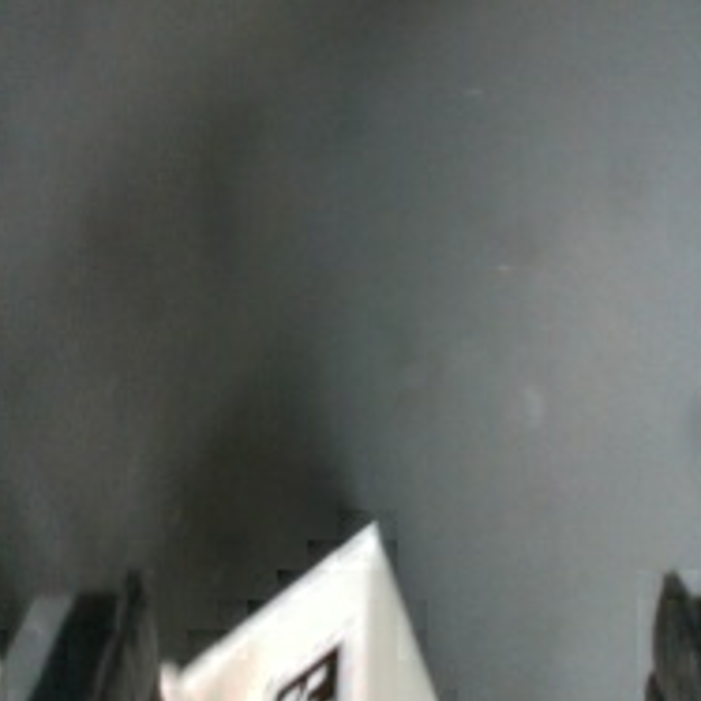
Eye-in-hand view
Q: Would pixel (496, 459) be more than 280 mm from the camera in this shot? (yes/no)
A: No
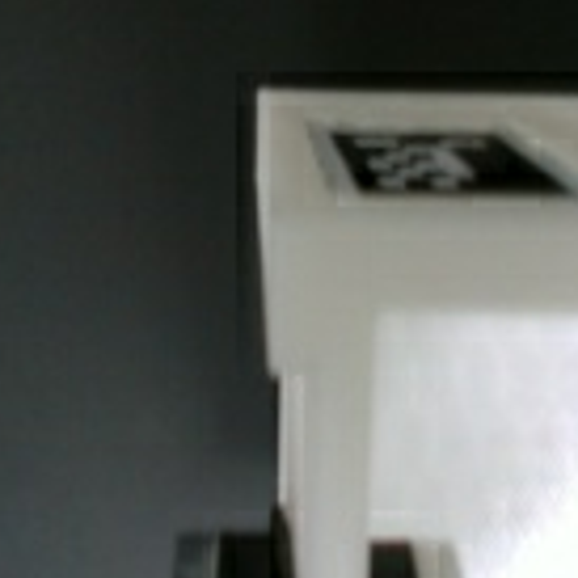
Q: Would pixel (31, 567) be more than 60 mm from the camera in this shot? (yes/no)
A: Yes
